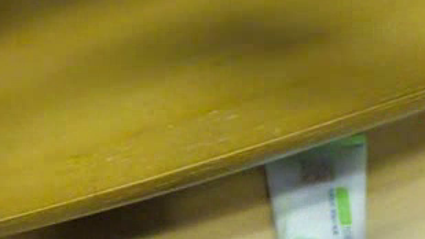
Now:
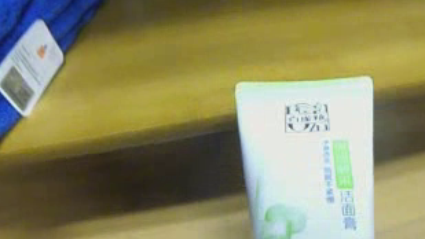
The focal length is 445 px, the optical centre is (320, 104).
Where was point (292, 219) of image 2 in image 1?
moved
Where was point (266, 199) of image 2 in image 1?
moved
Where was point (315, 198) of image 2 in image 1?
moved
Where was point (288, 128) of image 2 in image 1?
moved
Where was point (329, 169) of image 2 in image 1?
moved
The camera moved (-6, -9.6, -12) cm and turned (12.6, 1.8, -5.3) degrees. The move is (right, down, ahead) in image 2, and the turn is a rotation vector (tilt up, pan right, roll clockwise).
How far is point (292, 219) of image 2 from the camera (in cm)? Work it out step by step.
In image 1: it moved, so can't triangulate
Depth by eye ≈ 12.5 cm
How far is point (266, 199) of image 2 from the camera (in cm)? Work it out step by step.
In image 1: it moved, so can't triangulate
Depth by eye ≈ 12.7 cm
